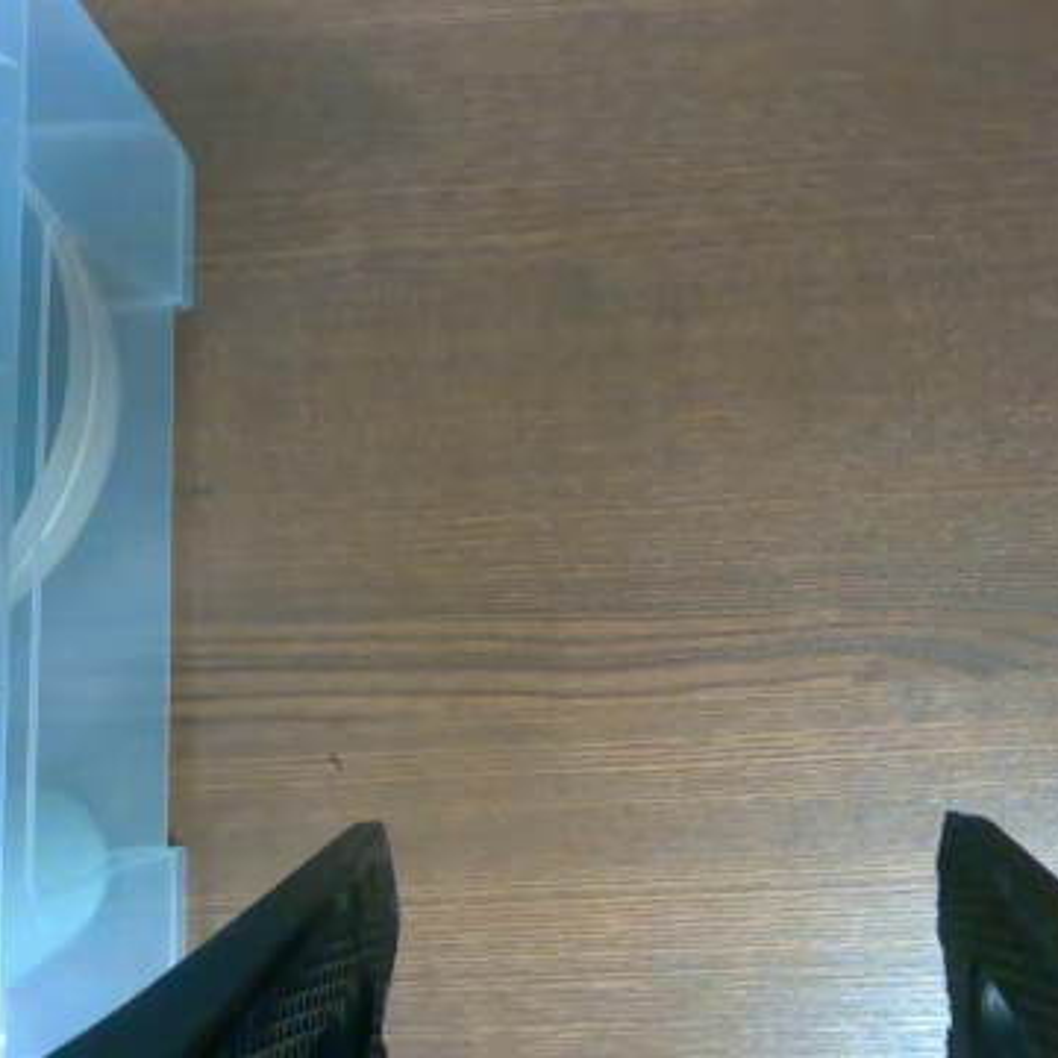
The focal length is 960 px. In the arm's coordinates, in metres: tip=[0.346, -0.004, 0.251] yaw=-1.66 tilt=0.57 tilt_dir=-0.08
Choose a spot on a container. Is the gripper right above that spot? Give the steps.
Container: at (74, 251)
Where the gripper would land: (647, 719)
Gap right in the picture ≈ -0.172 m
Gap up in the picture ≈ 0.139 m
Picture right, in the arm's axes = (cos(yaw), sin(yaw)) = (cos(-1.66), sin(-1.66)) = (-0.089, -0.996)
Picture up, in the arm's axes = (-sin(yaw), cos(yaw)) = (0.996, -0.089)
Move = gap right × picture right + gap up × picture up = -0.172 × (-0.089, -0.996) + 0.139 × (0.996, -0.089) = (0.154, 0.159) m
Goal = tip + move = (0.346, -0.004) + (0.154, 0.159) = (0.500, 0.155) m
Distance to move = √(0.154² + 0.159²) = 0.221 m
Lined up (within 0.02 m)? 0.221 ≥ 0.02, so no
